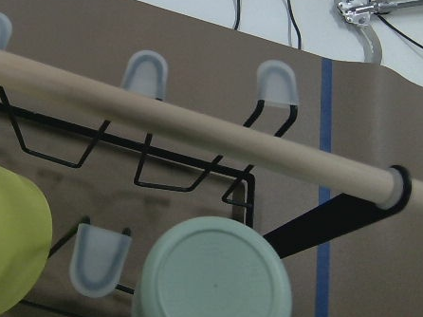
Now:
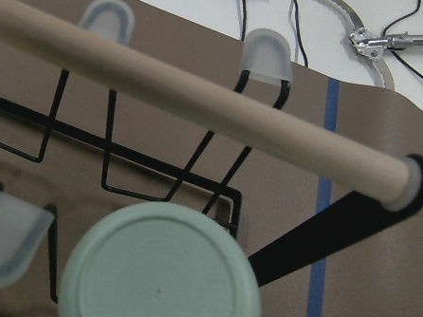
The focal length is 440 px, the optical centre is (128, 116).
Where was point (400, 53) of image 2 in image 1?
[386, 17]
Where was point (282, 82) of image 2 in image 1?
[290, 106]
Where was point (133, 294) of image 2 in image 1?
[198, 290]
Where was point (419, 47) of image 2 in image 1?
[404, 9]
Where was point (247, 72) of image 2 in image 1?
[262, 101]
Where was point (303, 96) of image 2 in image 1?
[300, 78]
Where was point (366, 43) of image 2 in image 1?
[354, 11]
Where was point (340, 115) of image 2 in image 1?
[334, 92]
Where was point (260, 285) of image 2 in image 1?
[279, 258]
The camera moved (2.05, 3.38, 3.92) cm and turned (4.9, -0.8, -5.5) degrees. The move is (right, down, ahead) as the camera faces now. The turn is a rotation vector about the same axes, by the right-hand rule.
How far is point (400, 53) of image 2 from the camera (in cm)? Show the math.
Match in image 1: (386, 17)
Lens distortion: small
With the camera's turn undone = (386, 17) rotated by (-4.9, 0.8, 5.5) degrees = (397, 80)
Shift in y = 80 - 53 = 27 px
Pixels from centre = 80 - 116 = -36 px
Depth = (focal length * move down - pixels from centre * move ahead) / shift = (440 * 3.38 - (-36) * 3.92) / 27 = (1487.2 - (-141.12)) / 27 = 1628.32 / 27 = 60.3 cm
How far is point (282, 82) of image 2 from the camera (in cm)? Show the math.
Match in image 1: (290, 106)
Lens distortion: small
With the camera's turn undone = (290, 106) rotated by (-4.9, 0.8, 5.5) degrees = (296, 160)
Shift in y = 160 - 82 = 78 px
Pixels from centre = 160 - 116 = 44 px
Depth = (focal length * move down - pixels from centre * move ahead) / shift = (440 * 3.38 - 44 * 3.92) / 78 = (1487.2 - 172.48) / 78 = 1314.72 / 78 = 16.9 cm
